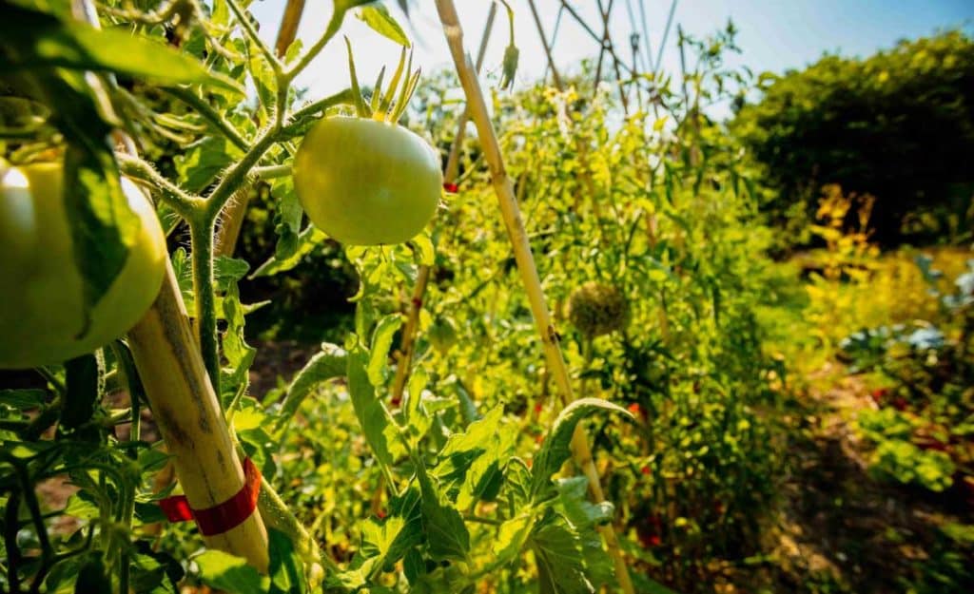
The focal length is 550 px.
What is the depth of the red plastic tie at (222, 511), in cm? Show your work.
Edge pixels: (168, 520), (260, 472)
Real size: about 6.4 cm
Size in pixels = sqrt((260 - 168)^2 + (520 - 472)^2) = 104 px
Depth = focal length * real size / size in pixels = 550 * 6.4 / 104 = 33.8 cm
